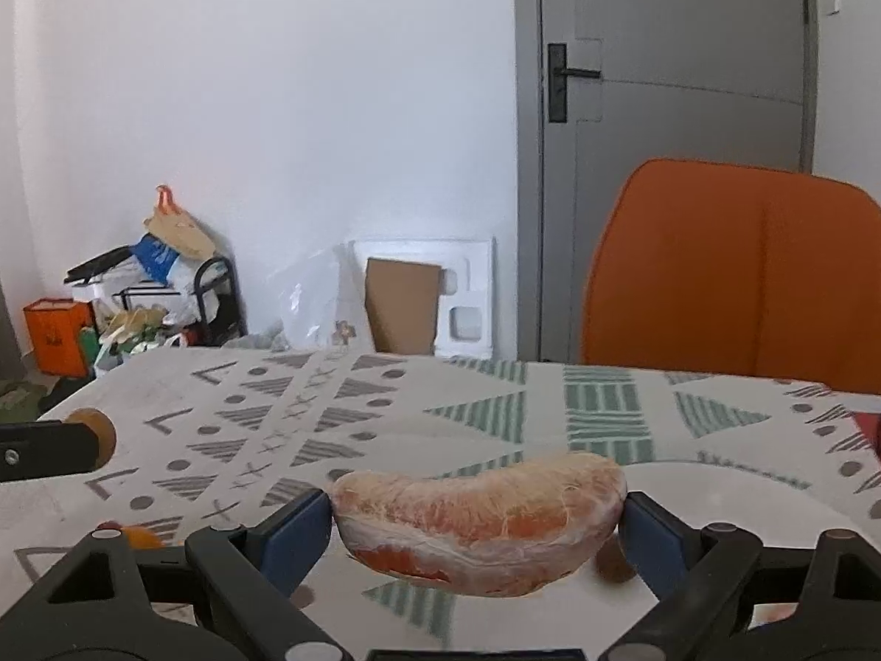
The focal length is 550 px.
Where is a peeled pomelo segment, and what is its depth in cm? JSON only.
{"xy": [479, 521], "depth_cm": 11.2}
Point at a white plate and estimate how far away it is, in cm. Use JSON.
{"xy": [740, 490], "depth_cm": 26.0}
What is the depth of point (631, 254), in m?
0.608
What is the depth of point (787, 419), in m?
0.372
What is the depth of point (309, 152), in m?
1.601
